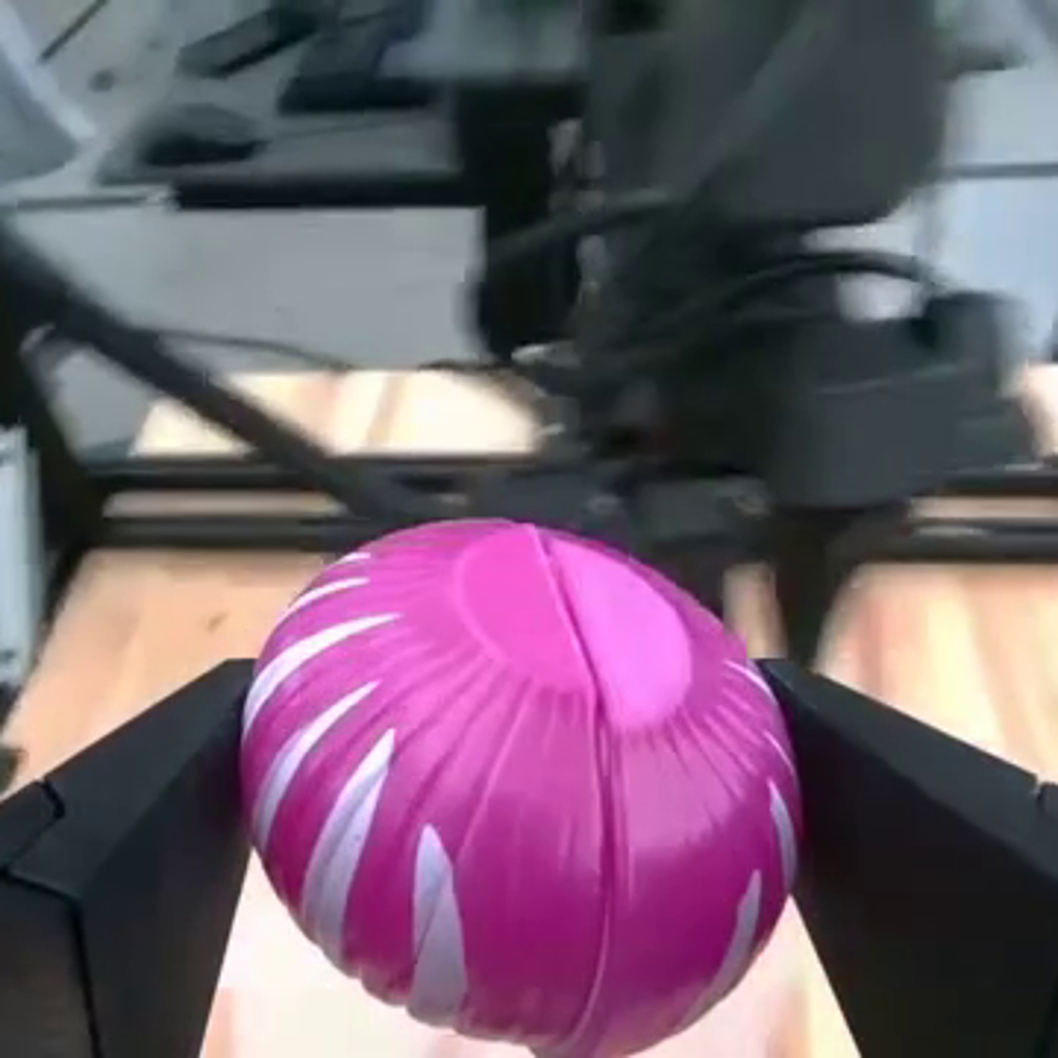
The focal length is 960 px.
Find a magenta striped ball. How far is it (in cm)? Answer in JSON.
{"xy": [521, 792], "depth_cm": 7.9}
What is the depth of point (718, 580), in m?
0.298
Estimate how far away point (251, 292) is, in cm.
213.7
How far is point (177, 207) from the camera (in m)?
0.921
